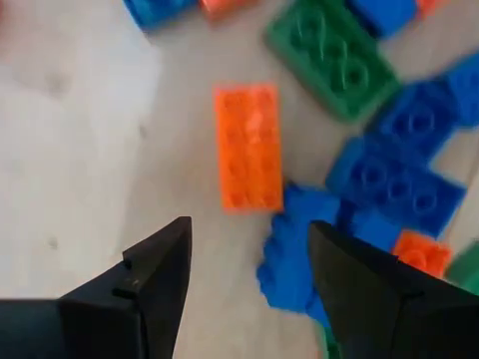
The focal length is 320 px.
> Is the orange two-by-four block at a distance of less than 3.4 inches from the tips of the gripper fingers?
yes
